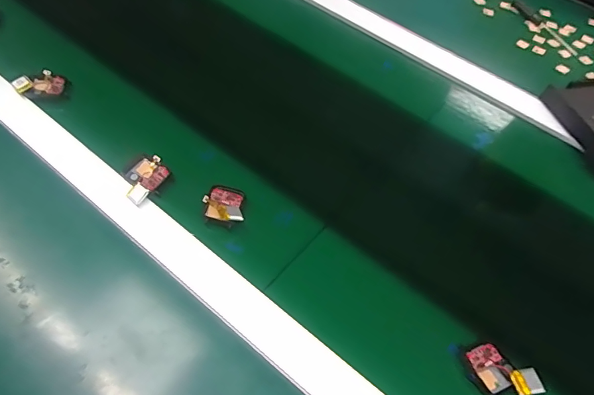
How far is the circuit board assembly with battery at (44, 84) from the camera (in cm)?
48.0
